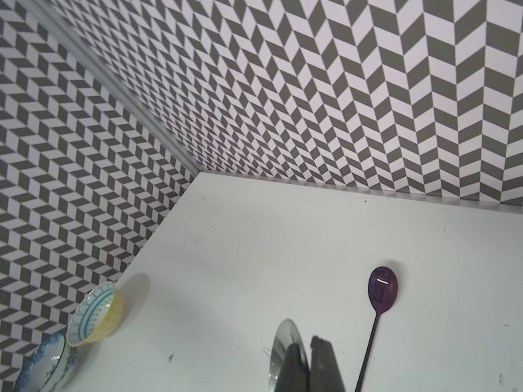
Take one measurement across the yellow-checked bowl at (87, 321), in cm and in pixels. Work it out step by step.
Physical size ≈ 14.7 cm
Edges: (67, 340), (121, 295)
Apparent size = √((121 - 67)² + (340 - 295)²) = 70 px
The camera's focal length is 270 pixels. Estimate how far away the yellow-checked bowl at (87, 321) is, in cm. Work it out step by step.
Depth = focal length · physical size / apparent size = 270 · 14.7 / 70 = 56.7 cm
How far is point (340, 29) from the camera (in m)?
0.280
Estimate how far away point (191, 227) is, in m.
0.557
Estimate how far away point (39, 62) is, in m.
0.554
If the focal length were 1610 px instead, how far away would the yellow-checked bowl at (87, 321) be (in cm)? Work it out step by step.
Depth = focal length · physical size / apparent size = 1610 · 14.7 / 70 = 338.1 cm
